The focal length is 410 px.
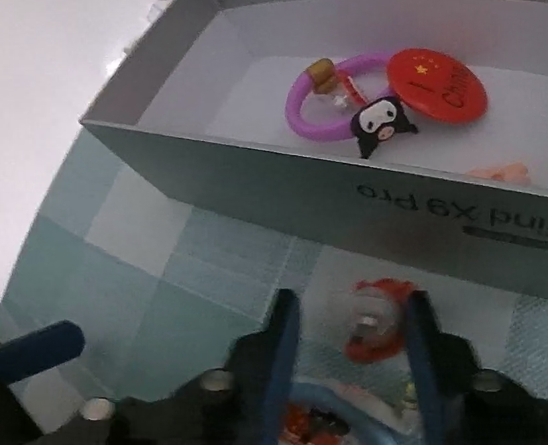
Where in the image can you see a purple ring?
[307, 118]

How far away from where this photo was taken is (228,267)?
0.538ft

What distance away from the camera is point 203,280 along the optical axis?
16.7cm

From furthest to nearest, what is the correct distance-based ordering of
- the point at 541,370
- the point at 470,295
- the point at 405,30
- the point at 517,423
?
the point at 405,30, the point at 470,295, the point at 541,370, the point at 517,423

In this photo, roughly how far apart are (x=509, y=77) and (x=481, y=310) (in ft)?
0.32

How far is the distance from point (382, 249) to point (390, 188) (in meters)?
0.04

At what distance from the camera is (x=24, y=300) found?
0.23m

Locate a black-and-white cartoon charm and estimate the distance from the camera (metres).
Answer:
(380, 128), 0.140 metres

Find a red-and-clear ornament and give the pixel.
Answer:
(376, 323)

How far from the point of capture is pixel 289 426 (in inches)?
4.43

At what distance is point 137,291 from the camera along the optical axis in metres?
0.18

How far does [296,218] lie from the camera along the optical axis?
132 mm

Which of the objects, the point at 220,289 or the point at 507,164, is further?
the point at 220,289

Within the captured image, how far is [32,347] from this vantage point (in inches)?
6.21

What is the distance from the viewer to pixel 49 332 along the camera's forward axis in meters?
0.17

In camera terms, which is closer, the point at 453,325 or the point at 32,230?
the point at 453,325

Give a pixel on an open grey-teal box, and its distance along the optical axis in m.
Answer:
(476, 214), 0.075 m

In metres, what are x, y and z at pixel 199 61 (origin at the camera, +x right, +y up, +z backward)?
(-0.040, 0.080, -0.193)

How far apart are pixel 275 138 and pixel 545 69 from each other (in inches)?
4.73

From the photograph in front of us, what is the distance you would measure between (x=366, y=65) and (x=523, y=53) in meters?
0.07

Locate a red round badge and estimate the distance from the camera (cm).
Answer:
(439, 85), 13.7 cm

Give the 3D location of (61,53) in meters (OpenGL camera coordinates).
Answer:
(-0.550, 0.398, -0.862)
